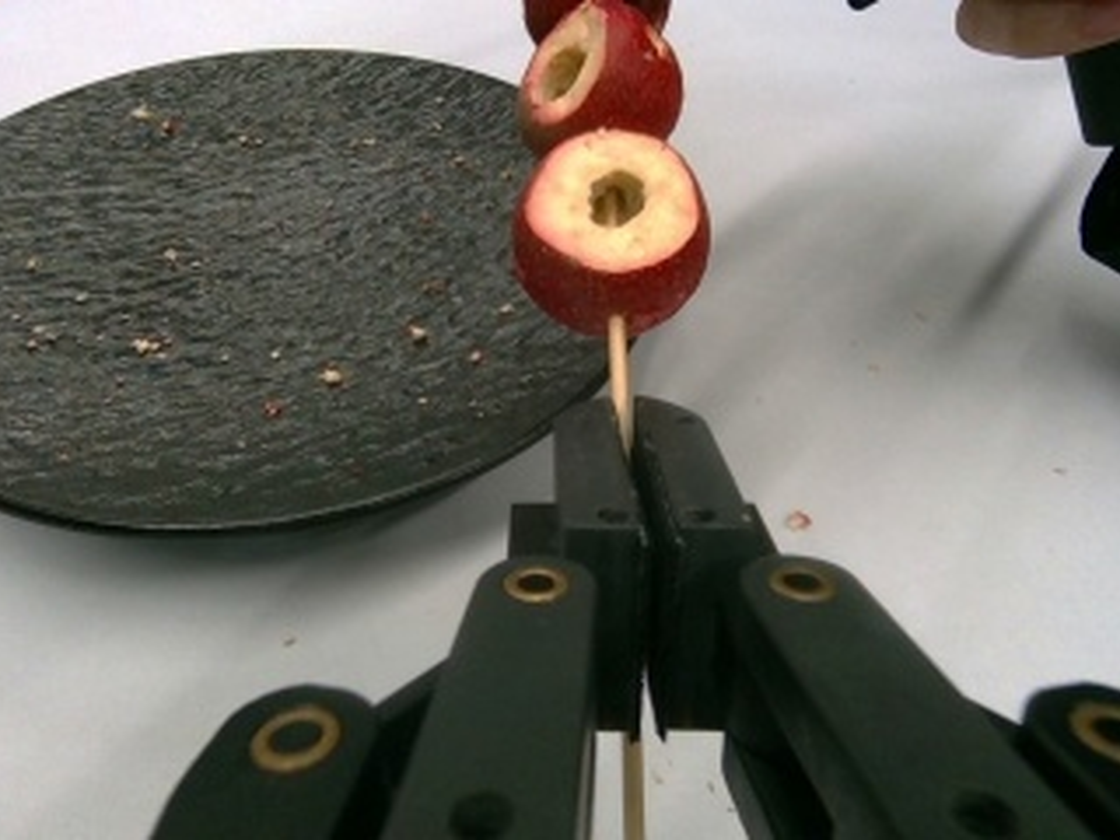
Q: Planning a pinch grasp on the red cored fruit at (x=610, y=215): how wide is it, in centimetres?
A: I'd estimate 2.4 cm.
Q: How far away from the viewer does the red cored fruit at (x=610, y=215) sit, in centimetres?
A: Looks like 9.9 cm.
